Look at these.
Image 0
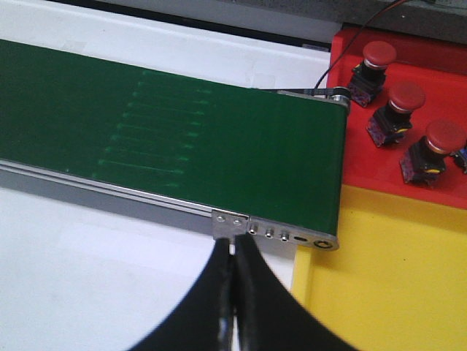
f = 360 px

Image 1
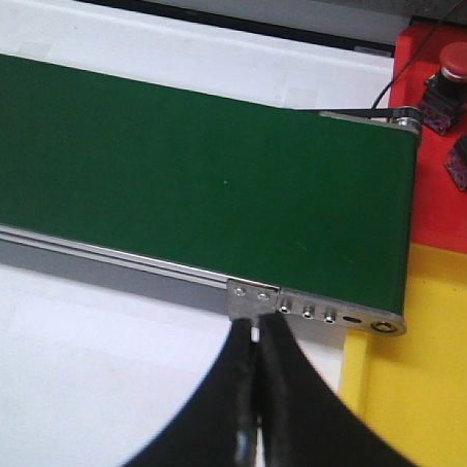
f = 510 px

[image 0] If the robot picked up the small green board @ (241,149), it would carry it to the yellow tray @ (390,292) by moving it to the right in the frame.
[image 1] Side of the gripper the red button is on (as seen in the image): right
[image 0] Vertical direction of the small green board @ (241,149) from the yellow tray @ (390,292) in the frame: up
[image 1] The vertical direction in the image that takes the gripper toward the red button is up.
